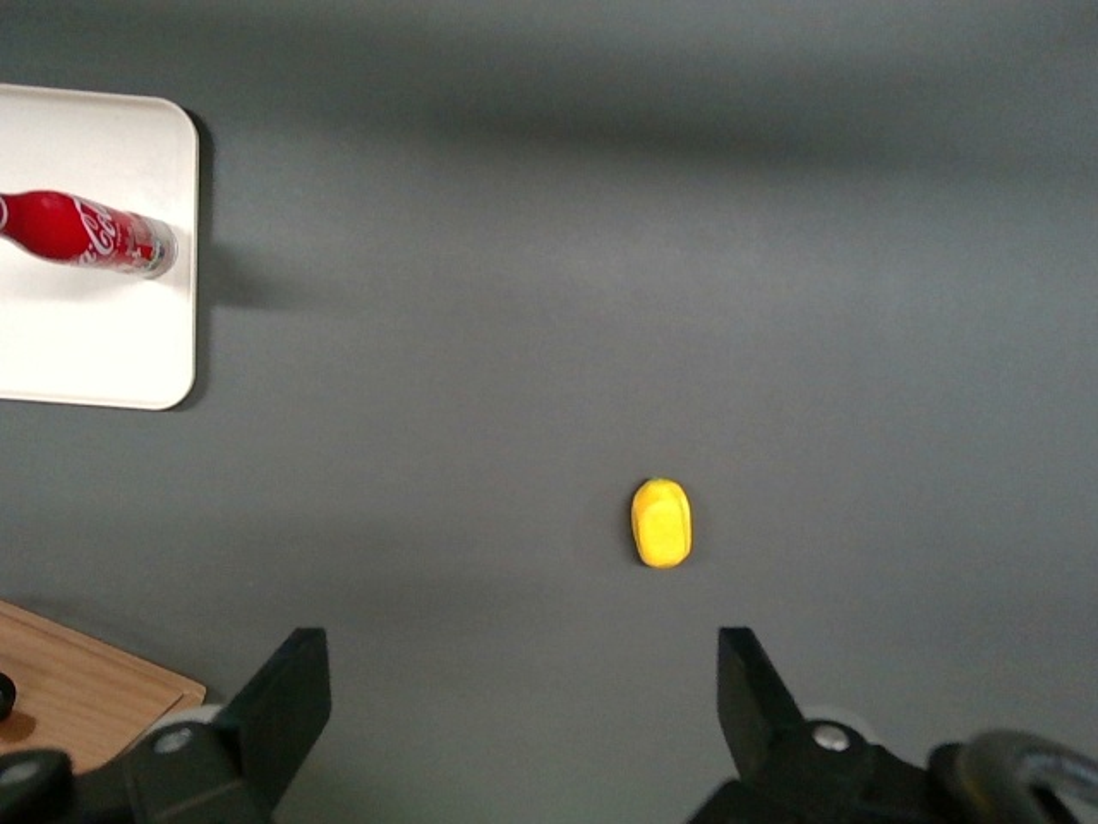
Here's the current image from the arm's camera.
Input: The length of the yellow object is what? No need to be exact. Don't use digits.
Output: Eight centimetres
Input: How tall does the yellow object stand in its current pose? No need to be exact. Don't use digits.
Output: Four centimetres
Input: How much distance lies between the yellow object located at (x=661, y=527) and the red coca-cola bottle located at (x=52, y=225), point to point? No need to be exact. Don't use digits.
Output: Fifty-one centimetres
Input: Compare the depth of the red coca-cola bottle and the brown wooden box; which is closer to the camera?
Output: The red coca-cola bottle
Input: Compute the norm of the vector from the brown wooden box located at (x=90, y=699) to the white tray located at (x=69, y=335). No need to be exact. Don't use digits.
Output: Thirty-one centimetres
